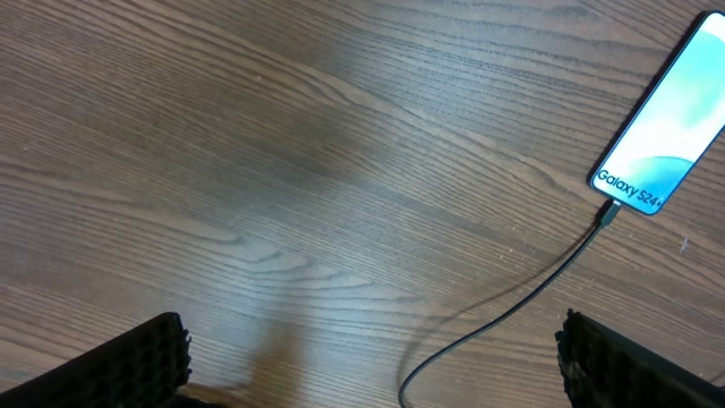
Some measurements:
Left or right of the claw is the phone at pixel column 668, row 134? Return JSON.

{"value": "right"}

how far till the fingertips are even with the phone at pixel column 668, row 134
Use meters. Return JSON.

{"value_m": 0.235}

